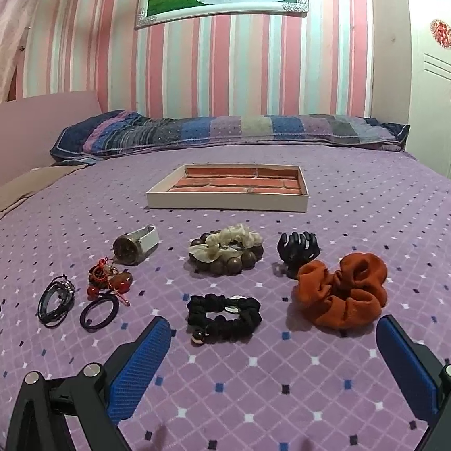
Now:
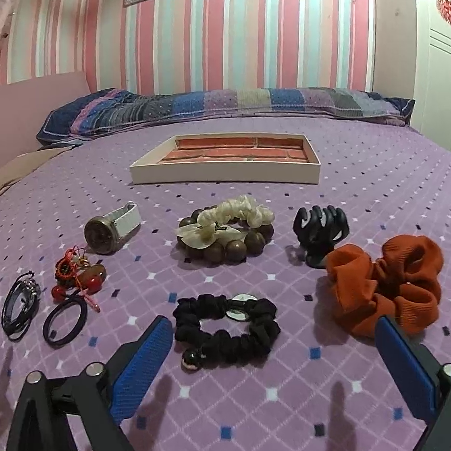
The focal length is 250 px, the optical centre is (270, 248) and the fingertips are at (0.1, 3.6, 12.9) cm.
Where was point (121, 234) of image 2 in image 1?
[144, 250]
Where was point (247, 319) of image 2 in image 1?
[239, 312]
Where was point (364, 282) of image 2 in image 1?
[319, 286]
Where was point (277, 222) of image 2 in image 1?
[267, 244]
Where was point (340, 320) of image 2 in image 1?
[305, 314]
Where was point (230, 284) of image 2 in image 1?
[228, 289]
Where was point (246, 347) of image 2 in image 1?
[237, 327]
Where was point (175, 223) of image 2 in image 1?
[186, 243]
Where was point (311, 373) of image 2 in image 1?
[281, 349]
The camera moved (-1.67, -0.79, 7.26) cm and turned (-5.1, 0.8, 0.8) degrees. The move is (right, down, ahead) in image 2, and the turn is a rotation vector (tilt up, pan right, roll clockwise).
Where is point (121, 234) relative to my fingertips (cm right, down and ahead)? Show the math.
In image 1: (144, 250)
Lens distortion: too large to triangulate
Estimated depth ≈ 23.4 cm
Right of the camera ≈ -15.9 cm
Down from the camera ≈ -1.5 cm
From the fingertips = (right, down, depth) − fingertips = (-15.9, -1.5, 23.4) − (0.1, 3.6, 12.9) = (-16.0, -5.1, 10.5) cm
Would the fingertips close on that exact spot? no
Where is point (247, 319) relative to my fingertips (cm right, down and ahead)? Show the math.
In image 1: (239, 312)
Lens distortion: small
Without the rotation = (239, 312) rotated by (5.1, -0.8, -0.8) degrees = (237, 289)
Disparity in y = 289 − 319 = -30 px
Pixels from centre = 289 − 248 = 41 px
Depth = (focal length × move down − pixels from centre × move ahead) ÷ disparity = (250 × (-0.79) − 41 × 7.26) ÷ (-30) = (-197.5 − 297.66) ÷ (-30) = -495.16 ÷ (-30) = 16.5 cm
Right of the camera = (x − centre x) × depth ÷ focal length = (247 − 270) × 16.5 ÷ 250 = -1.5 cm
Down from the camera = (y − centre y) × depth ÷ focal length = (319 − 248) × 16.5 ÷ 250 = 4.7 cm
From the fingertips = (right, down, depth) − fingertips = (-1.5, 4.7, 16.5) − (0.1, 3.6, 12.9) = (-1.6, 1.1, 3.6) cm
Would the fingertips close on that exact spot? no
